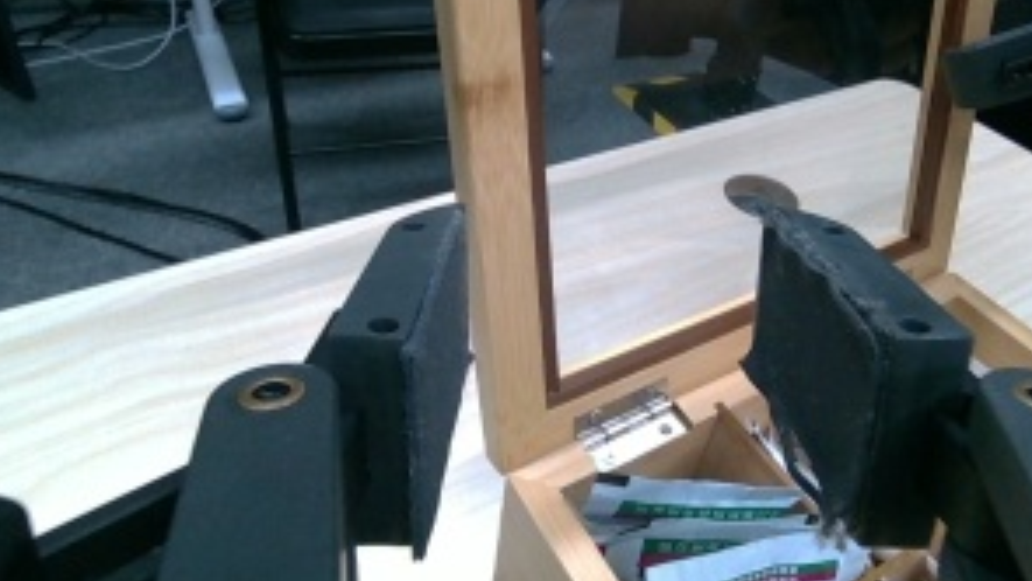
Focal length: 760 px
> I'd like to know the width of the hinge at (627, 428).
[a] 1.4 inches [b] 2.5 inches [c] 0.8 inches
c
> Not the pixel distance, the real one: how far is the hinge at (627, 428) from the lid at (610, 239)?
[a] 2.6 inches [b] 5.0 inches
a
